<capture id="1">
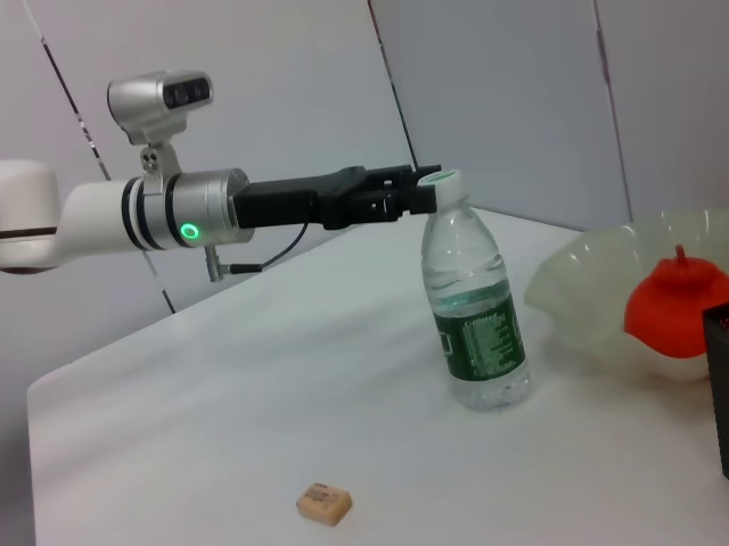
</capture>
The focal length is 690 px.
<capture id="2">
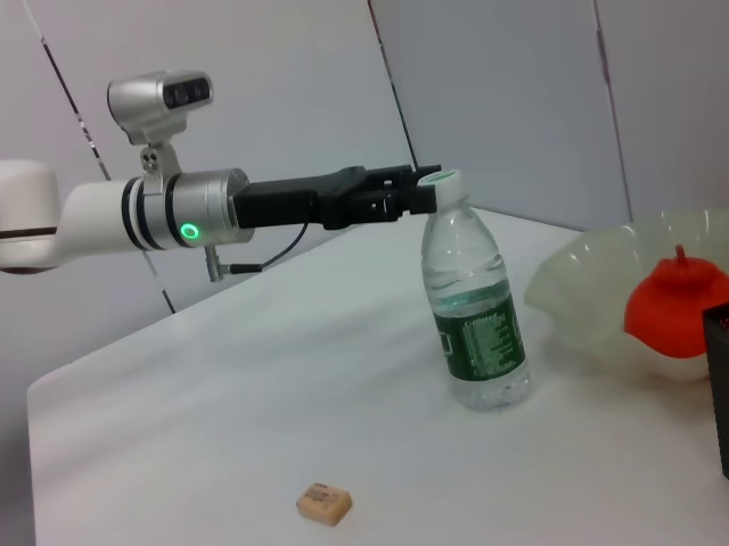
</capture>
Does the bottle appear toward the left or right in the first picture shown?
right
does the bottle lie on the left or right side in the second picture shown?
right
